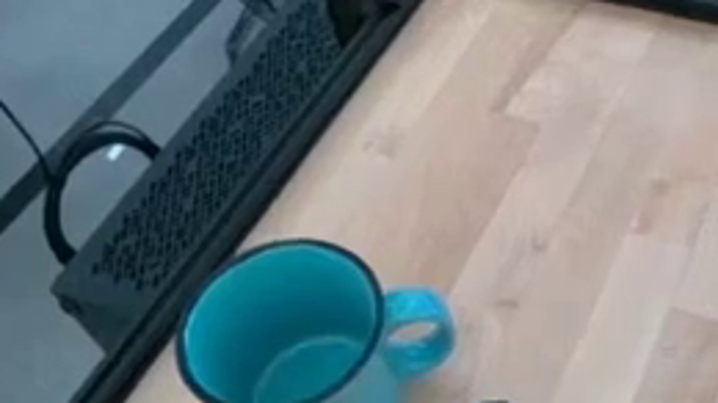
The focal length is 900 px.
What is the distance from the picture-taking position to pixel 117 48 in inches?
87.09

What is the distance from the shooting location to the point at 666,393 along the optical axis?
51.7 centimetres

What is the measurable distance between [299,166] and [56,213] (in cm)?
97.0

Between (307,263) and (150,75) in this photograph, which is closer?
(307,263)

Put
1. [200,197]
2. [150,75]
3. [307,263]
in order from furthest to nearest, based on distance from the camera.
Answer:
[150,75]
[200,197]
[307,263]

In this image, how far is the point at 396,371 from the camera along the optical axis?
53.1cm

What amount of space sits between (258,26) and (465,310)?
1583 millimetres

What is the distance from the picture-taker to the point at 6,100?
84.91 inches

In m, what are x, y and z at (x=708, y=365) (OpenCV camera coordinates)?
(0.216, 0.102, 0.523)

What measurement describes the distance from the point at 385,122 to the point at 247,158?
0.363 m

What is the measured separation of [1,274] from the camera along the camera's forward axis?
182.1 cm

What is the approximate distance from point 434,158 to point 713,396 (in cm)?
27.9

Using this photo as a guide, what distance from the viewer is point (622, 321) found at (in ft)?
1.826

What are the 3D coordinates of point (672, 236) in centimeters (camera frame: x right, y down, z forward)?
(21.6, 2.3, 59.3)

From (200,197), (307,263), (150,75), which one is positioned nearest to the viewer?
(307,263)

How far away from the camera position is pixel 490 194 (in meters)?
0.652

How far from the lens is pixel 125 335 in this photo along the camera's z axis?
0.603 m

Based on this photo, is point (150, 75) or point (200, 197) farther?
point (150, 75)

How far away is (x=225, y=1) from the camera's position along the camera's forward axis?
7.417 ft

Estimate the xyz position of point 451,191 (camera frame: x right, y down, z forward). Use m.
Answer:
(0.069, -0.007, 0.661)

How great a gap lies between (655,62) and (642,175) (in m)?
0.125

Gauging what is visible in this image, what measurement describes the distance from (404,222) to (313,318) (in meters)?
0.130
